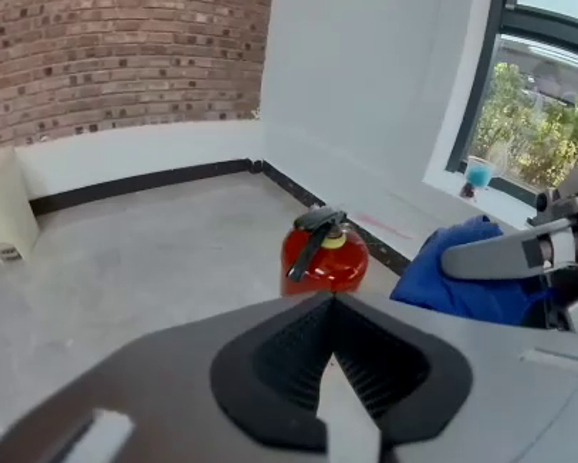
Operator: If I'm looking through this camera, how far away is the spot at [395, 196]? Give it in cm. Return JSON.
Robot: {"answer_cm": 68}
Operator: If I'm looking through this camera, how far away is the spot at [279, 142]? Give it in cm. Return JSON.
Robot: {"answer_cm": 117}
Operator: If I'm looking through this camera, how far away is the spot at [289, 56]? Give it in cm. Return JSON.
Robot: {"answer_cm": 88}
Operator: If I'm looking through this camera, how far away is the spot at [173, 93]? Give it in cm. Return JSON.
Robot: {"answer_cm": 95}
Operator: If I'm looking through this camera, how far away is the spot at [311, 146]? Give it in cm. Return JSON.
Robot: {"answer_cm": 95}
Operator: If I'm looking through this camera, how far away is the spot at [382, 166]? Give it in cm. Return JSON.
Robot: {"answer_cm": 68}
